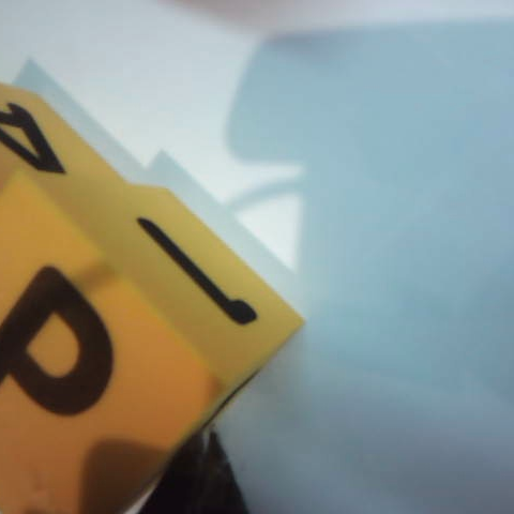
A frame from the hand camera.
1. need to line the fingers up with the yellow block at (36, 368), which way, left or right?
Left.
